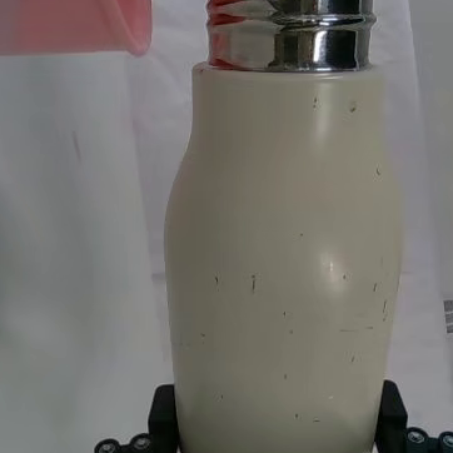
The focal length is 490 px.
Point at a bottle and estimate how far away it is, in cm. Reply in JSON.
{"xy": [282, 240], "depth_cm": 11.2}
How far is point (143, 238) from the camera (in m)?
0.475
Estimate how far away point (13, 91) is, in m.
0.238
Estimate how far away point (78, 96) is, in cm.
33.2
